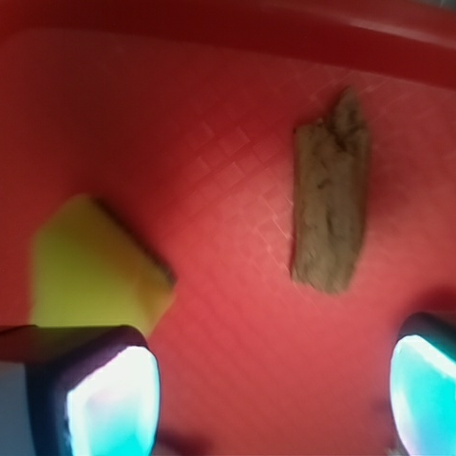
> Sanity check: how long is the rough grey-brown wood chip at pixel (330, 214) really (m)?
It's about 0.060 m long.
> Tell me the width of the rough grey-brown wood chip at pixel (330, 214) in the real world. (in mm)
My estimate is 23 mm.
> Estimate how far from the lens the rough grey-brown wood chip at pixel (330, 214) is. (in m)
I'd estimate 0.094 m.
